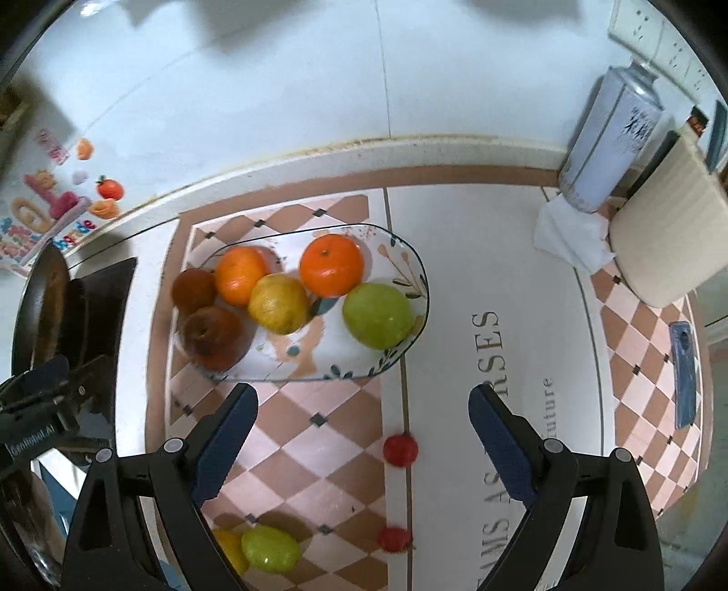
How far into the scene is the patterned oval plate at (412, 255), counting from the camera?
A. 26.7 centimeters B. 3.9 centimeters C. 7.4 centimeters D. 14.1 centimeters
A
What's the length of the vector from the crumpled tissue at (569, 232) to the brown apple at (212, 338)?
A. 41.7 centimeters B. 22.3 centimeters C. 11.9 centimeters D. 6.4 centimeters
A
If I drew a straight line from the point at (467, 536) to the dark brown fruit at (194, 290), how long would it be?
A. 37.4 centimeters B. 67.3 centimeters C. 20.8 centimeters
A
Find the distance between the brown apple at (212, 338) and the camera.
A. 22.9 centimeters B. 5.8 centimeters C. 11.6 centimeters
A
For the point at (214, 448) and the crumpled tissue at (569, 232), which is farther from the camera?
A. the crumpled tissue at (569, 232) B. the point at (214, 448)
A
depth of the dark brown fruit at (194, 290)
A. 6.5 centimeters B. 25.3 centimeters C. 16.1 centimeters D. 10.2 centimeters
B
What is the depth value of the point at (230, 447)?
A. 17.5 centimeters B. 8.2 centimeters
B
Could you check which is nearer to the camera, the point at (217, 465) or the point at (220, 169)?
A. the point at (217, 465) B. the point at (220, 169)
A
